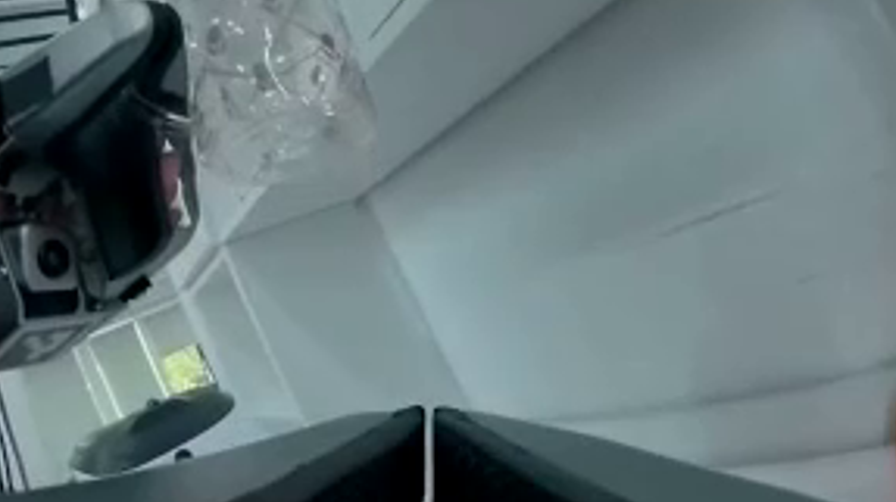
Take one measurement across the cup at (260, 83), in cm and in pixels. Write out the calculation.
Real size ≈ 8.1 cm
Edge pixels: (192, 90), (363, 75)
Size in the image = √((363 - 192)² + (90 - 75)²) = 172 px
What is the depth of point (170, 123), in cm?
20.3
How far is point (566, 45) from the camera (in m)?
0.478
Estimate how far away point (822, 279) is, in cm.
35.4
